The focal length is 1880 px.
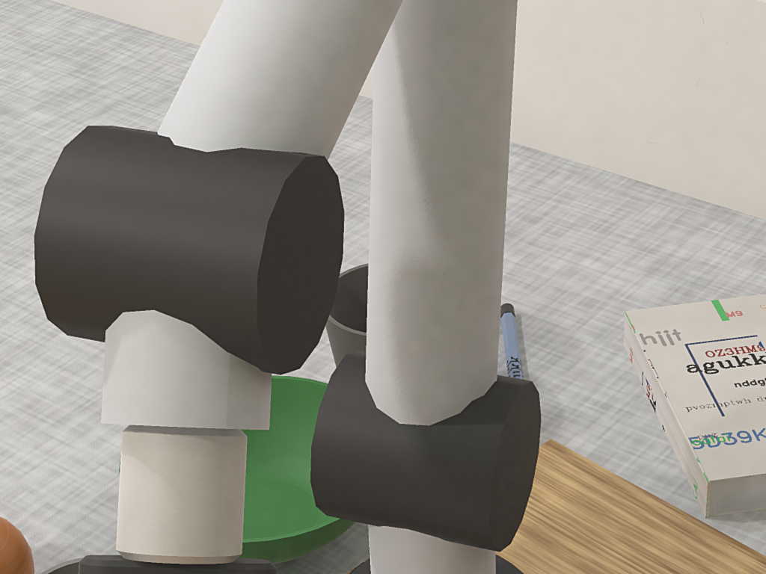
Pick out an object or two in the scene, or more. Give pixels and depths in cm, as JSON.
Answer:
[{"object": "pencil", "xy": [511, 341], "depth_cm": 126.0}]

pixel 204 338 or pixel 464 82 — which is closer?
pixel 204 338

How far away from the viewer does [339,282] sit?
46.92 inches

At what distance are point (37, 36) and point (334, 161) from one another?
387mm

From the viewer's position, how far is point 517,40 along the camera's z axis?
4.825 feet

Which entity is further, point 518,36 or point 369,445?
point 518,36

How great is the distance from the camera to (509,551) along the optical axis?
42.85 inches

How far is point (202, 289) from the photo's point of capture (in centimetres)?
69.0

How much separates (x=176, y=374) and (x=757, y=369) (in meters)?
0.581

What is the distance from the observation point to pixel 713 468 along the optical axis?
1105 millimetres

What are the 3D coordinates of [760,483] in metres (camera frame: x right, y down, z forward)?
(0.222, 0.115, 1.104)

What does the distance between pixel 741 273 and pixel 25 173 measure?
1.892 feet

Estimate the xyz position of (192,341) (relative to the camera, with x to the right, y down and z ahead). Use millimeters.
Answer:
(-71, 20, 700)

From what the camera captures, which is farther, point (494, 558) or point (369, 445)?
point (494, 558)

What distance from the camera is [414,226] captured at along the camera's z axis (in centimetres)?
87.0

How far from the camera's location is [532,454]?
0.960 metres

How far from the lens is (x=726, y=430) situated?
3.723 ft

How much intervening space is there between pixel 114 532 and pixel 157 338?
0.447 m
